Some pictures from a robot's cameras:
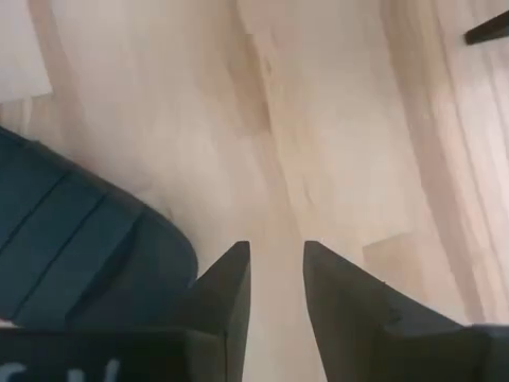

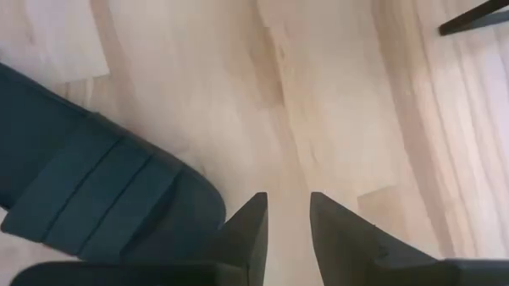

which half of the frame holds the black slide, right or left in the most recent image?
Left

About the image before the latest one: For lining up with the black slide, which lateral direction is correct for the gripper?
Left

